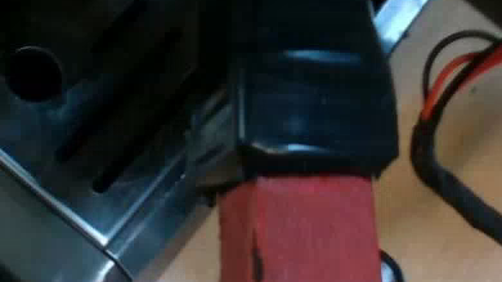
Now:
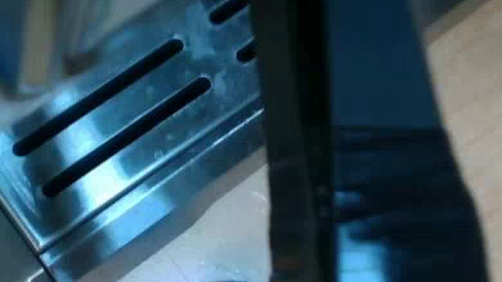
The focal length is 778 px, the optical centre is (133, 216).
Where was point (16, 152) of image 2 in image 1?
[59, 160]
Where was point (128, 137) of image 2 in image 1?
[154, 124]
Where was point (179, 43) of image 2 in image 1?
[175, 30]
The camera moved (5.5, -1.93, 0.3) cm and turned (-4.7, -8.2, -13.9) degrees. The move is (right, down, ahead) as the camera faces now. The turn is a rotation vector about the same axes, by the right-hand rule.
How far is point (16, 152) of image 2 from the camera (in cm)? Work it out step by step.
Same point in image 1: (59, 160)
Lens distortion: small
With the camera's turn undone = (59, 160) rotated by (4.7, 8.2, 13.9) degrees = (193, 93)
Parallax in x = 193 - 16 = 177 px
Pixels from centre = 193 - 133 = 60 px
Depth = (focal length * move right - pixels from centre * move ahead) / parallax = (778 * 5.5 - 60 * 0.3) / 177 = (4279 - 18) / 177 = 4261 / 177 = 24.1 cm
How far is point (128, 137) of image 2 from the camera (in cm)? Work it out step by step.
Same point in image 1: (154, 124)
Lens distortion: small
With the camera's turn undone = (154, 124) rotated by (4.7, 8.2, 13.9) degrees = (297, 79)
Parallax in x = 297 - 128 = 169 px
Pixels from centre = 297 - 133 = 164 px
Depth = (focal length * move right - pixels from centre * move ahead) / parallax = (778 * 5.5 - 164 * 0.3) / 169 = (4279 - 49.2) / 169 = 4229.8 / 169 = 25.0 cm
